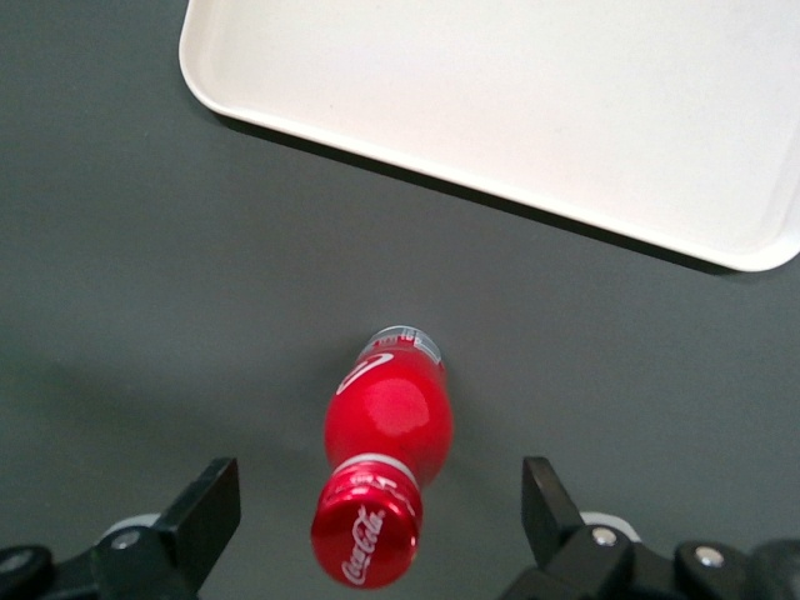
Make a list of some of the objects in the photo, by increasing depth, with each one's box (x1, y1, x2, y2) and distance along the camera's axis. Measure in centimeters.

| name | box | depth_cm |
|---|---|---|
| red coca-cola bottle | [311, 326, 452, 589] | 16.4 |
| white plastic tray | [180, 0, 800, 271] | 28.4 |

